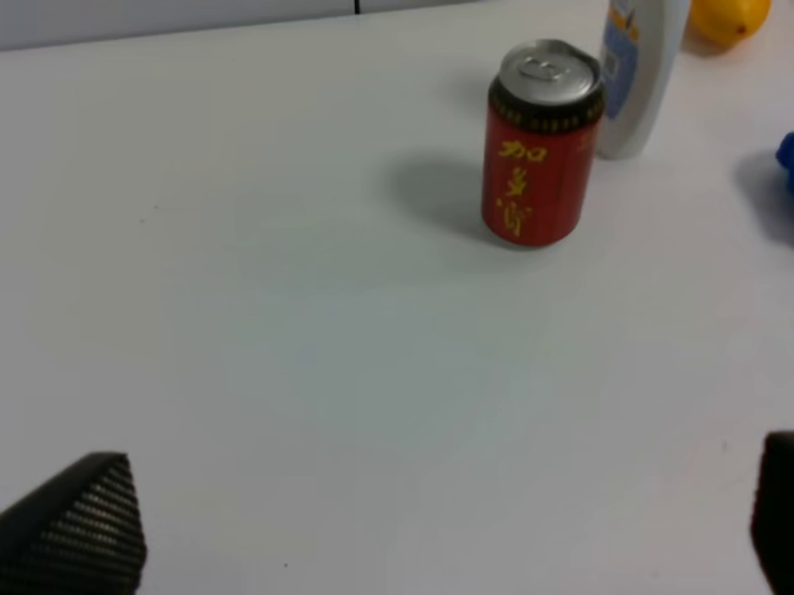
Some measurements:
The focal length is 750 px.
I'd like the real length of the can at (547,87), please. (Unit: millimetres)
Roughly 124 millimetres.
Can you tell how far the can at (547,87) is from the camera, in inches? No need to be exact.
Roughly 16 inches.
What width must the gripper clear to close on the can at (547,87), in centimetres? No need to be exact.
Roughly 6 centimetres.
